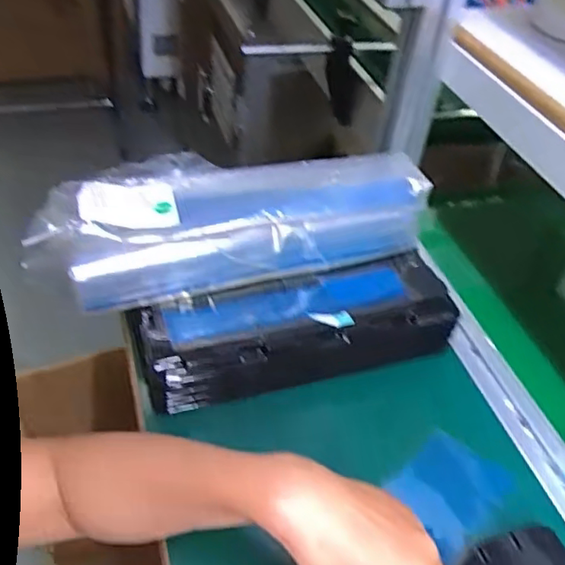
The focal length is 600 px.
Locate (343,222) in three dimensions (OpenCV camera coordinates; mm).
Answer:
(53, -53, 524)

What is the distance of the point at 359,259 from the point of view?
0.558m

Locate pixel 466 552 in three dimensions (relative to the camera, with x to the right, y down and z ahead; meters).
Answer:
(0.129, 0.189, 0.418)

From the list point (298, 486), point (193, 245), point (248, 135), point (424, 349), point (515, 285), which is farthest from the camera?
point (248, 135)

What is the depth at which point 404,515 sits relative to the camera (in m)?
0.355

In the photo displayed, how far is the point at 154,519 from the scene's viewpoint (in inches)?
15.52

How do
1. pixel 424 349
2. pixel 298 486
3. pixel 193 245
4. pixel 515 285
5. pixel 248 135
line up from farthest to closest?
pixel 248 135 → pixel 515 285 → pixel 424 349 → pixel 193 245 → pixel 298 486

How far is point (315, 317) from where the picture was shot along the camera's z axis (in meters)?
0.511

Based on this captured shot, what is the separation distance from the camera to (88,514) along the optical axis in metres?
0.405

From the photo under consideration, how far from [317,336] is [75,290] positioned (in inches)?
7.83

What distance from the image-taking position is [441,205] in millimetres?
846

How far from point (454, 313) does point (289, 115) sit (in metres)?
0.683

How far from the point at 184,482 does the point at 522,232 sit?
0.652m

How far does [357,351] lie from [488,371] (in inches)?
5.27

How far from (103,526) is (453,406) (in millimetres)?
295

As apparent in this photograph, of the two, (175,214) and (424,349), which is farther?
(424,349)

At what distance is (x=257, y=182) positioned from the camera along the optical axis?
530 mm

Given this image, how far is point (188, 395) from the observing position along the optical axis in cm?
49.0

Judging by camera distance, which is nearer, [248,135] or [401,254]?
[401,254]

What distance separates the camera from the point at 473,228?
86.0 cm

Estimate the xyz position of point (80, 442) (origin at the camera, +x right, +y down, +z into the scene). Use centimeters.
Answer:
(-14.7, 11.6, 43.3)

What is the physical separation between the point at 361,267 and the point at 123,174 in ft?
0.758

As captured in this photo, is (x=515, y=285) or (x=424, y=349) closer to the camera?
(x=424, y=349)
